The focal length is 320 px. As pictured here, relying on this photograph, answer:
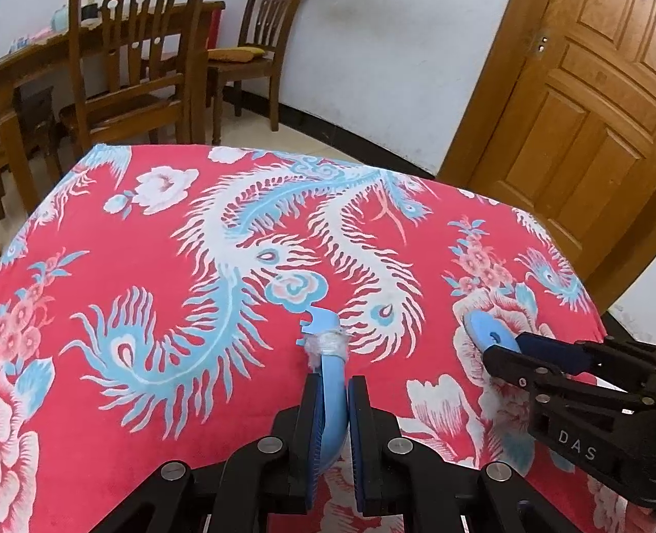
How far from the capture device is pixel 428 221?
270 mm

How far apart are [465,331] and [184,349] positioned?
17.0 centimetres

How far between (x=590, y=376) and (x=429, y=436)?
0.557ft

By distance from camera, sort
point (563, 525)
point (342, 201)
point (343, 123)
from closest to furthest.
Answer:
point (563, 525) → point (342, 201) → point (343, 123)

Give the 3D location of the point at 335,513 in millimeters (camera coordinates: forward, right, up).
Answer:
(104, 2, -104)

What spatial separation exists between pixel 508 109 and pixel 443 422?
149.1 cm

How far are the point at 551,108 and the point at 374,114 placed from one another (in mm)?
824

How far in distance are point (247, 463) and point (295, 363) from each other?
91 mm

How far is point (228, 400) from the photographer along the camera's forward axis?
134 mm

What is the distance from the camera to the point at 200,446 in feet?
0.38

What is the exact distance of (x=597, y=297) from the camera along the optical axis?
98.3cm

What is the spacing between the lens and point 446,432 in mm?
139

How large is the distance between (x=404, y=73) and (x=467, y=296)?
1.29m

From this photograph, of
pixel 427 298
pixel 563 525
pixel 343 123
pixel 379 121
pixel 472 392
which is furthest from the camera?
pixel 343 123

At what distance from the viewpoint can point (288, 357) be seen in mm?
156

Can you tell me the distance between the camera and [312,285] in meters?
0.19

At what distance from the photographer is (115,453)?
0.10 meters

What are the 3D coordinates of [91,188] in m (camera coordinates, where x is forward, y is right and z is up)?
(0.224, -0.215, 0.078)

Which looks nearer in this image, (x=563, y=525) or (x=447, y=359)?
(x=563, y=525)

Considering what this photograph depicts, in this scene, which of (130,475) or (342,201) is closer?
(130,475)

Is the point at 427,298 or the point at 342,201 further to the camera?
the point at 342,201

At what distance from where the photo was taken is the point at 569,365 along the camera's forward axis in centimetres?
14.5

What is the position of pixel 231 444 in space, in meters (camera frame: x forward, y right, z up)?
(0.119, -0.044, -0.077)
